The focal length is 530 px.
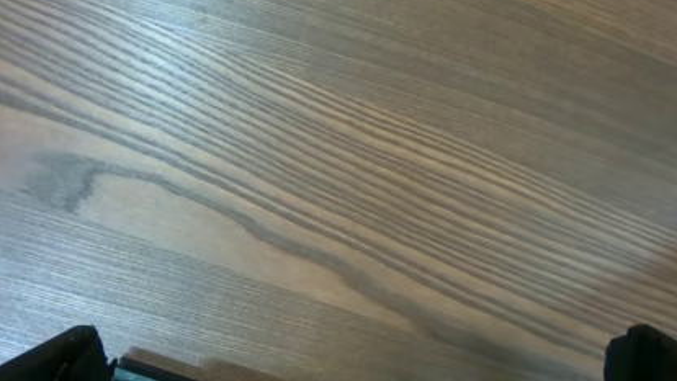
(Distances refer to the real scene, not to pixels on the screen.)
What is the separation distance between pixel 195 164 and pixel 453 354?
0.797ft

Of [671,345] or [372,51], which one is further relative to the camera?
[372,51]

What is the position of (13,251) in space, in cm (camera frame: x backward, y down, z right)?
(-39.8, 4.4, -23.5)

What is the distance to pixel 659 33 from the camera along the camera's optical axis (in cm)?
40.7

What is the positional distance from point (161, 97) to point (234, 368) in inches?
8.23

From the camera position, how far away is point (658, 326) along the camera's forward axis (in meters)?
0.413

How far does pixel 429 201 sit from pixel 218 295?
6.80 inches

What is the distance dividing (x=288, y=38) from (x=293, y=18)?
0.015 meters

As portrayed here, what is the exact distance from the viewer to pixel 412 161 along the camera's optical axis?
1.325 feet

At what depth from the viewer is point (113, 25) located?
39.5 cm

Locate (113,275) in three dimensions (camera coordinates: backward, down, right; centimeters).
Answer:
(-40.0, 6.2, -16.4)

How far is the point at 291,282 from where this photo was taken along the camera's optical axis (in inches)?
15.90

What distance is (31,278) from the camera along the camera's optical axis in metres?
0.399

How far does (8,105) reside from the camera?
0.395 m

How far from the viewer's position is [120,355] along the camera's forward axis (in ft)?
1.318

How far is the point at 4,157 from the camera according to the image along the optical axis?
39.6 centimetres

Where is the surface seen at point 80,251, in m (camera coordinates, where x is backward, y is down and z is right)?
(-0.399, 0.044, -0.188)

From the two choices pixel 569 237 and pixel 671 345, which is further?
pixel 569 237

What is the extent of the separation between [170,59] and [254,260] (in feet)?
0.532

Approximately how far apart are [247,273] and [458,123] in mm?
196
